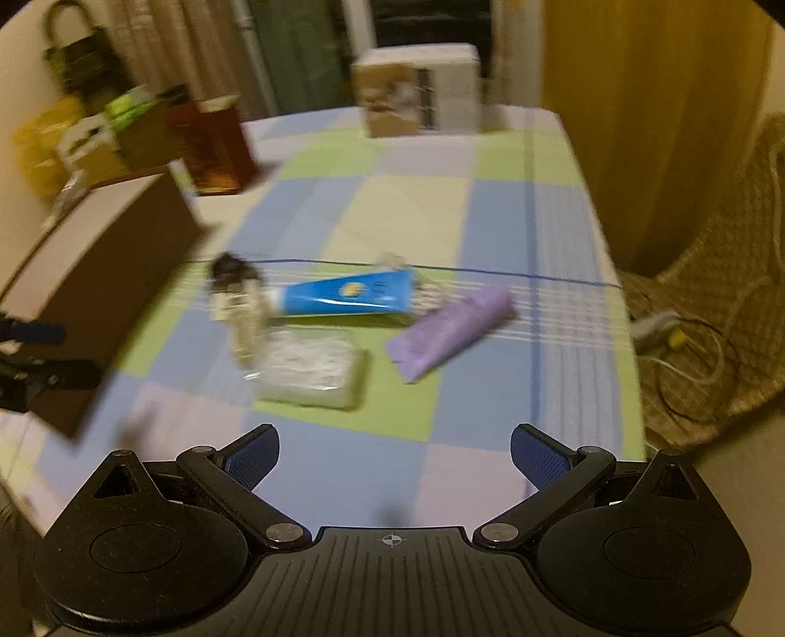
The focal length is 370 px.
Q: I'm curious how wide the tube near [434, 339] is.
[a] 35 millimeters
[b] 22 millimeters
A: [a]
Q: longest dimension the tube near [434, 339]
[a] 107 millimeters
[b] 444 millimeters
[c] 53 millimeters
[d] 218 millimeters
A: [a]
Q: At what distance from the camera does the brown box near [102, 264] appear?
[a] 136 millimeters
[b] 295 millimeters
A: [b]
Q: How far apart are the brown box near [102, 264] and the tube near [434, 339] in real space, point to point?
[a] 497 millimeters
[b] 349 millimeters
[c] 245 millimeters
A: [b]
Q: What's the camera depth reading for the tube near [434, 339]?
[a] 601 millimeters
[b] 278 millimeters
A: [b]
